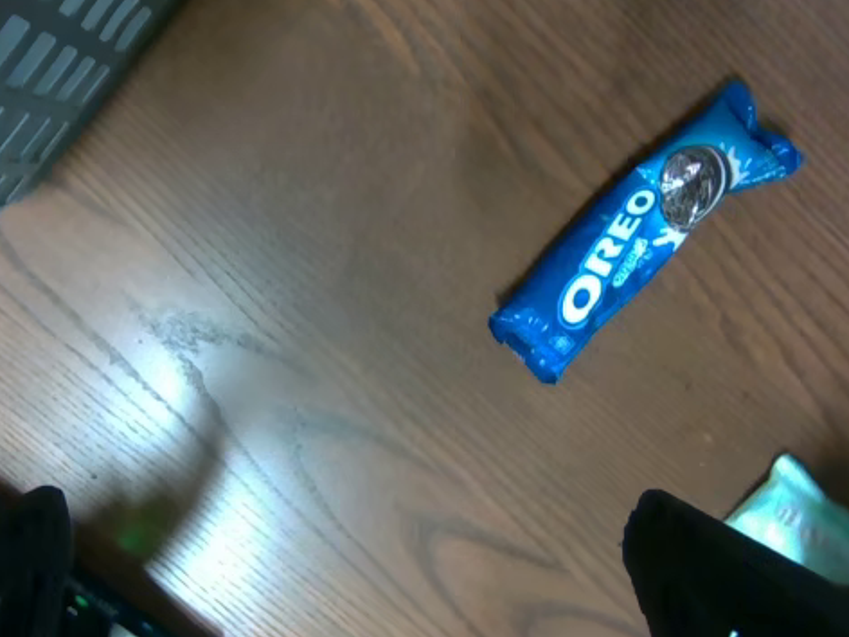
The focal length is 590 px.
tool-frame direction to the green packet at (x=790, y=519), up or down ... down
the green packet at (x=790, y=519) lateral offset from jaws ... right: 29.9 cm
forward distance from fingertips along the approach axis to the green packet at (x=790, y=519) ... 21.7 cm
